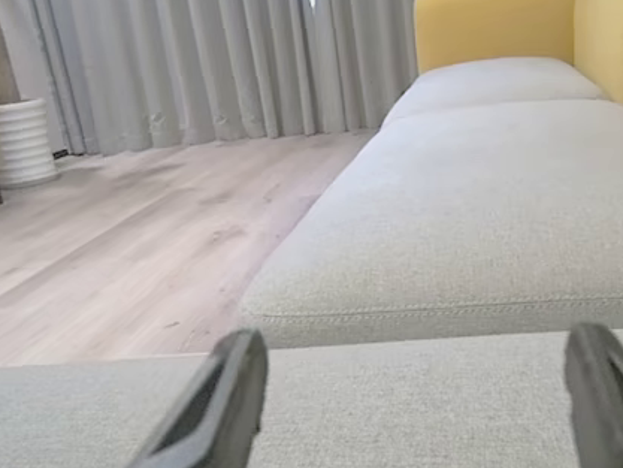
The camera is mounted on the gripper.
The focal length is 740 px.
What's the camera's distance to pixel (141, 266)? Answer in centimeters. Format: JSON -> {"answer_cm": 206.7}
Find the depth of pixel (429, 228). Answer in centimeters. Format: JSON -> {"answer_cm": 76.4}
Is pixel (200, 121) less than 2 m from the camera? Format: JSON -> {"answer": false}
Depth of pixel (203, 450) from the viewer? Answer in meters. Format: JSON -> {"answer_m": 0.085}
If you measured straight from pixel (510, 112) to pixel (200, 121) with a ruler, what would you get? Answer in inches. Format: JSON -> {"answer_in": 111.6}
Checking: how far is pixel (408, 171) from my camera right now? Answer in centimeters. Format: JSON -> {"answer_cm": 103.0}
